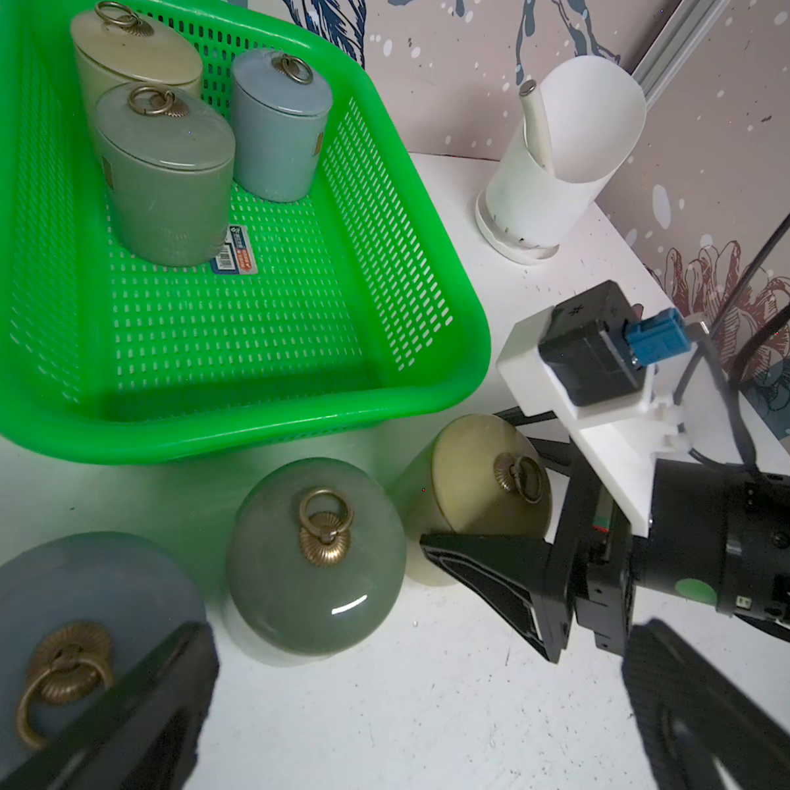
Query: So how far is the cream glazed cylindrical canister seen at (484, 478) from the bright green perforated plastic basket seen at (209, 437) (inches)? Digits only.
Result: 5.4
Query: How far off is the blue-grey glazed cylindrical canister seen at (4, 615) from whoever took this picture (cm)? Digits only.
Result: 14.1
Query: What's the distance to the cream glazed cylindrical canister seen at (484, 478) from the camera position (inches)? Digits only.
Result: 9.4
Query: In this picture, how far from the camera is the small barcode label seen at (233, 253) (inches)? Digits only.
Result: 14.3
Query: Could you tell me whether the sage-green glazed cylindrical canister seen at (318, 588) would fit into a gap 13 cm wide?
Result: Yes
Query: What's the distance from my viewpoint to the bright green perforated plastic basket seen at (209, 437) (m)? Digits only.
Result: 0.188
